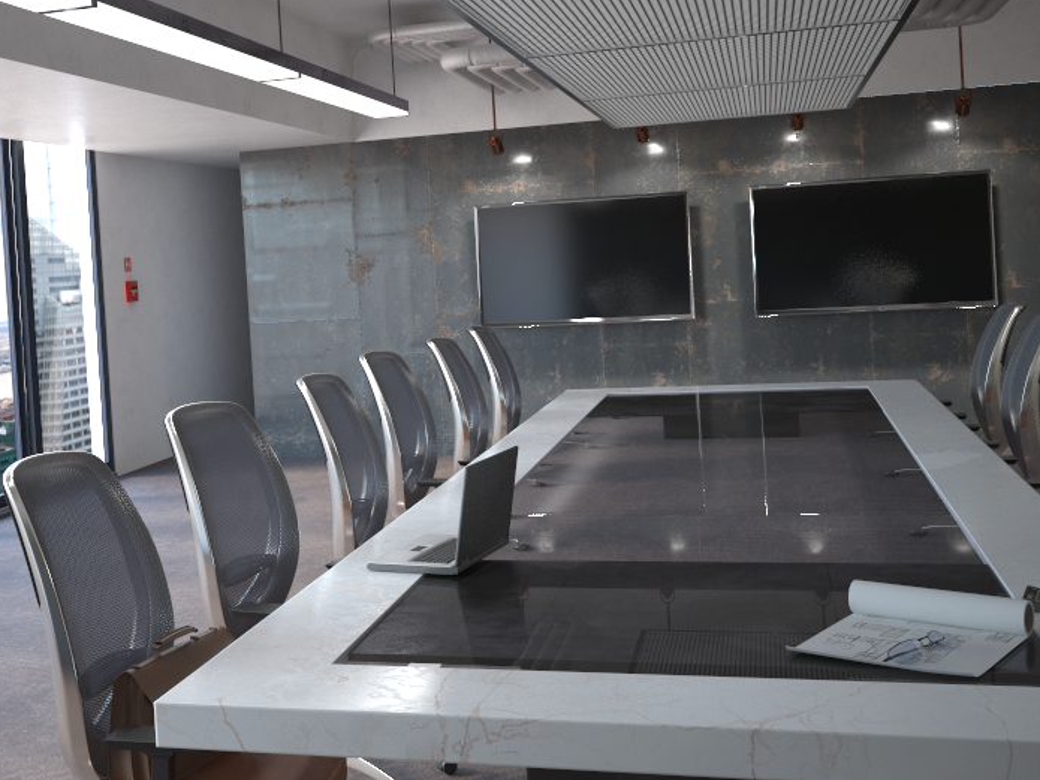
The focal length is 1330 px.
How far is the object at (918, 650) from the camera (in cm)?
253.0
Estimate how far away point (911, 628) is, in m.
2.583
